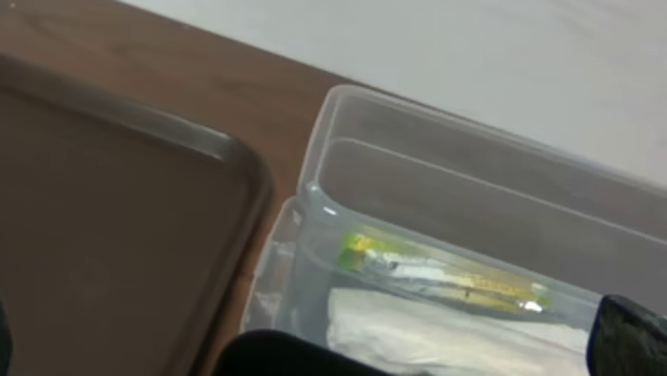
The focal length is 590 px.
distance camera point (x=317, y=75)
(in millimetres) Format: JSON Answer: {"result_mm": 601}
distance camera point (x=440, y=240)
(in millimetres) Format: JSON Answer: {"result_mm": 378}
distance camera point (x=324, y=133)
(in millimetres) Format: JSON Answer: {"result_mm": 308}
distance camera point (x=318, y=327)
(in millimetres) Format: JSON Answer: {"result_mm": 309}
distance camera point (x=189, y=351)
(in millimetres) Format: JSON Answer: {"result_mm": 290}
